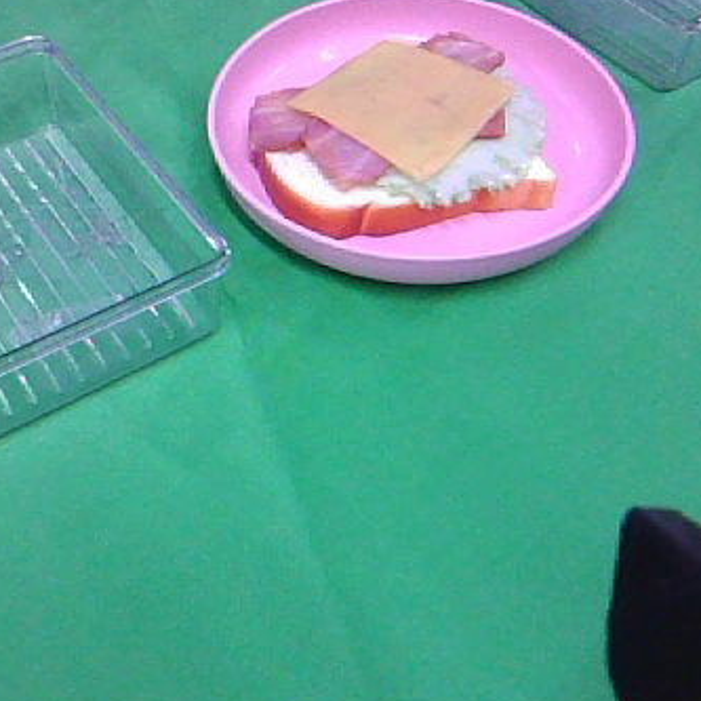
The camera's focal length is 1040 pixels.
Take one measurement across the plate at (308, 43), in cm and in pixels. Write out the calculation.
Physical size ≈ 20.8 cm
Edges: (209, 136), (634, 136)
Apparent size = 634 - 209 = 425 px
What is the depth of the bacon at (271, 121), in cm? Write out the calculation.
Physical size ≈ 2.9 cm
Edges: (249, 121), (306, 121)
Apparent size = 306 - 249 = 57 px
Distance from the camera = focal length * physical size / apparent size = 1040 * 2.9 / 57 = 52.9 cm
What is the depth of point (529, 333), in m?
0.466
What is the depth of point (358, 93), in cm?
52.7
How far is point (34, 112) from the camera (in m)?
0.552
